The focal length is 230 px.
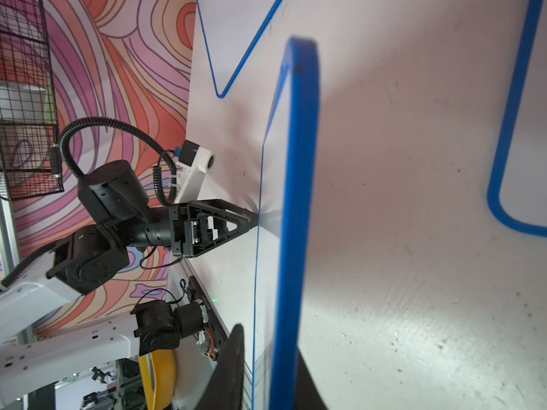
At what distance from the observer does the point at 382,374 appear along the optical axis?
22.2 cm

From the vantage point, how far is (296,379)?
0.220 feet

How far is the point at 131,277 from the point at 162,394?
1.100ft

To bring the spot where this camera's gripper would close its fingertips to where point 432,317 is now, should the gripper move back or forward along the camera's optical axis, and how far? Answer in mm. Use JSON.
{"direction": "forward", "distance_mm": 95}

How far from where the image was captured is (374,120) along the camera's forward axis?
22.0 centimetres

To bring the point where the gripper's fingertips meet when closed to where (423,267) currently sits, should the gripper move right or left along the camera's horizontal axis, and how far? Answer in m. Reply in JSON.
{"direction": "right", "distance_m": 0.126}

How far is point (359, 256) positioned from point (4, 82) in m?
0.652

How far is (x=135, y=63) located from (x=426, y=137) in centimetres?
62.7

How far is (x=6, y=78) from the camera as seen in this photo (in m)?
0.396

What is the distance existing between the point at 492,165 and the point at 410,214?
59 millimetres

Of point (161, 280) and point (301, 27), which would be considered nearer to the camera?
point (301, 27)

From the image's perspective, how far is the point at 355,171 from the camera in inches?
9.32

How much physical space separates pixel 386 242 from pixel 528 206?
9.1 cm

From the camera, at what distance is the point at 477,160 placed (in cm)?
16.7

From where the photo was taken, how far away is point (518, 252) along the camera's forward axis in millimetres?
154

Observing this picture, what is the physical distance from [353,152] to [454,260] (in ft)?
0.392

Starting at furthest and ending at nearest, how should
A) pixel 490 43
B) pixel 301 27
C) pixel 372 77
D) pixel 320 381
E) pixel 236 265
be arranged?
pixel 236 265 > pixel 301 27 > pixel 372 77 > pixel 490 43 > pixel 320 381

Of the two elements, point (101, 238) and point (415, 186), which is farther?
point (101, 238)

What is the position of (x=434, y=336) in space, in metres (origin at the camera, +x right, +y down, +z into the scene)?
(0.128, 0.098, 0.190)

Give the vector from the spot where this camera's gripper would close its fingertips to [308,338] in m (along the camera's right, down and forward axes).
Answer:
(0.048, 0.106, 0.197)

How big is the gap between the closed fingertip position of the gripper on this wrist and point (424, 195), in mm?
169

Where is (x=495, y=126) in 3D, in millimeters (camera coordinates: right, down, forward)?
(146, -48, 160)

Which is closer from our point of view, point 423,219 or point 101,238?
point 423,219

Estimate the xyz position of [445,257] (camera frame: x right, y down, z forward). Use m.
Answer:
(0.131, 0.038, 0.183)

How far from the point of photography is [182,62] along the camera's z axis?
1.932 ft

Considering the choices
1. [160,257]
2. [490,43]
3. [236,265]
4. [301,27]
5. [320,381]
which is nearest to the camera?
[320,381]

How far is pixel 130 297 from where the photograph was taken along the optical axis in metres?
0.743
